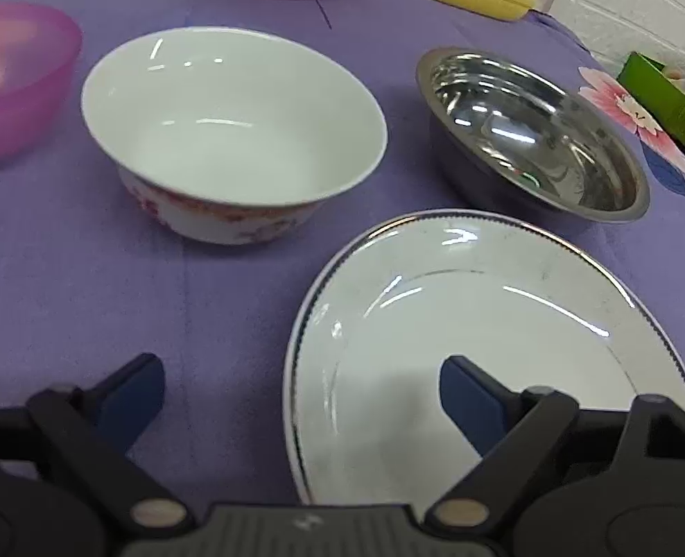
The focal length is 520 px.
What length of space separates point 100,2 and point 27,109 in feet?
0.623

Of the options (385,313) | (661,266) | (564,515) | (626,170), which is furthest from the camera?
(661,266)

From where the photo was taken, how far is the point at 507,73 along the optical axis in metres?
0.286

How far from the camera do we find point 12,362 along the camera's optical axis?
14.3 centimetres

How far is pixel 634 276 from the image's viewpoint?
0.271m

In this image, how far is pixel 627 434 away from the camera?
8.0cm

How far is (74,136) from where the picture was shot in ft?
0.696

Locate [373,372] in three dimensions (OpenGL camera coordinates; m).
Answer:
(0.011, -0.032, -0.173)

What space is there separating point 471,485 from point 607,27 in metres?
0.840

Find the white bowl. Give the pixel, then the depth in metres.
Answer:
(233, 130), 0.222 metres

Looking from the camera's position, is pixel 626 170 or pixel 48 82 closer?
pixel 48 82

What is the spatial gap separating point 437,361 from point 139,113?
0.153 metres

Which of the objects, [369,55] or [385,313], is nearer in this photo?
[385,313]

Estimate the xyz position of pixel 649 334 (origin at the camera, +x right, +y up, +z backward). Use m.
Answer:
(0.136, -0.027, -0.200)

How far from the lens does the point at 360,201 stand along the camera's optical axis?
0.240m

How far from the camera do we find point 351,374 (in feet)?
0.550

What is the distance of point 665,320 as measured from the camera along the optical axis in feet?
0.837

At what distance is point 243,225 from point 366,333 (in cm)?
5.6
